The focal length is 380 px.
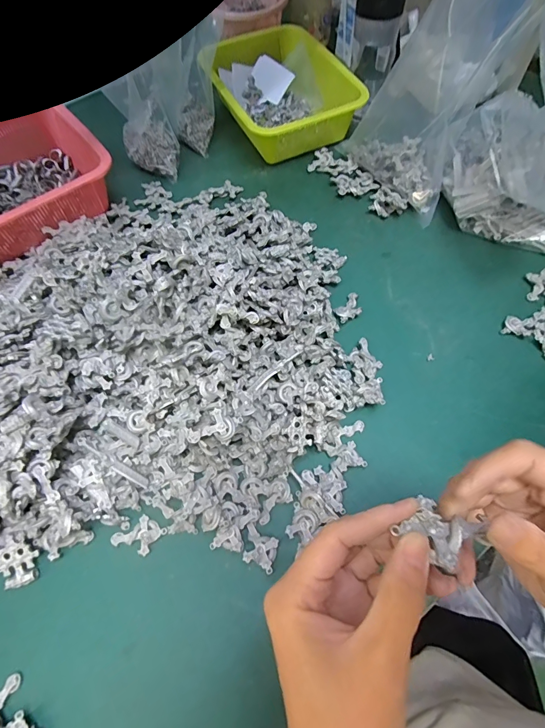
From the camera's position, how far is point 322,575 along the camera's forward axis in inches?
6.77

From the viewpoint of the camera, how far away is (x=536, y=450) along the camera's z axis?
0.182 meters

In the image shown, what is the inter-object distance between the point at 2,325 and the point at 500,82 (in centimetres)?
84.7

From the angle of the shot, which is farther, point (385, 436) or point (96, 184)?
point (96, 184)

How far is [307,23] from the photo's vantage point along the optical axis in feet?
2.438

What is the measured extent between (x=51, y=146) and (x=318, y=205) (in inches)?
17.54

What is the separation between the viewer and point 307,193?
0.582 m

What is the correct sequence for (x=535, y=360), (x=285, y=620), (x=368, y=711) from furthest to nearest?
(x=535, y=360), (x=285, y=620), (x=368, y=711)

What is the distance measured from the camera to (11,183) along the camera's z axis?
58.2 centimetres

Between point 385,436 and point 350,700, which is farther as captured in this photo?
point 385,436

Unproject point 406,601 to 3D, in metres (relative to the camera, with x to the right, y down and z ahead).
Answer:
(0.054, 0.095, 0.154)

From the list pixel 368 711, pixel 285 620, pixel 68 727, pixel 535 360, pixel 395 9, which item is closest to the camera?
pixel 368 711

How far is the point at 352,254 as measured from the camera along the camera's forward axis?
0.514m

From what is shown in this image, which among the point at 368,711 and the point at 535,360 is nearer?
the point at 368,711

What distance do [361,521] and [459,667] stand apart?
0.367 meters

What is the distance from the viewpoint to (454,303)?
0.471 meters

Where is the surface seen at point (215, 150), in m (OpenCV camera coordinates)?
(-0.095, -0.354, 0.637)

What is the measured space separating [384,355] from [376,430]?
0.093 meters

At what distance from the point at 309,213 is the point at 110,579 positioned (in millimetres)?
505

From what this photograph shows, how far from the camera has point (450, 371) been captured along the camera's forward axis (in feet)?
1.398

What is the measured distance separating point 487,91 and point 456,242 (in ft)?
1.182

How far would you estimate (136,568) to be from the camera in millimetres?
352

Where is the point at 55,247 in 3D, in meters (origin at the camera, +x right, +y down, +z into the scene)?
(-0.281, -0.151, 0.498)
